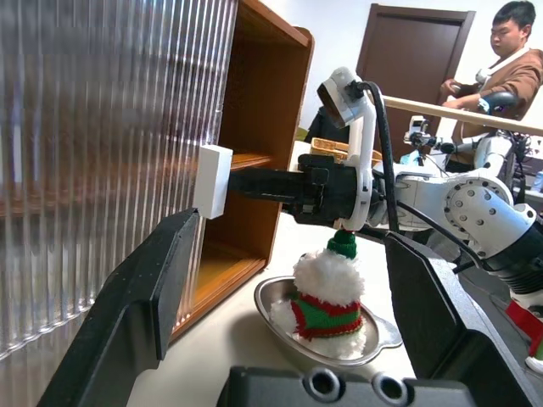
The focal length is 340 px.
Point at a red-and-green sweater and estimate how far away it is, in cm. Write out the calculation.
Location: (319, 318)
Edge pixels: (295, 317), (361, 317)
Size in pixels = 361 - 295 = 66 px
Real size ≈ 7.0 cm
Depth = focal length · real size / size in pixels = 340 · 7.0 / 66 = 36.1 cm
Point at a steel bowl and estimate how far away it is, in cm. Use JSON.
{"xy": [383, 335], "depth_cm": 34.9}
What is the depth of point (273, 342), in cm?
35.8
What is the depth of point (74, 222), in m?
0.179
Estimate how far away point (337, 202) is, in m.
0.277
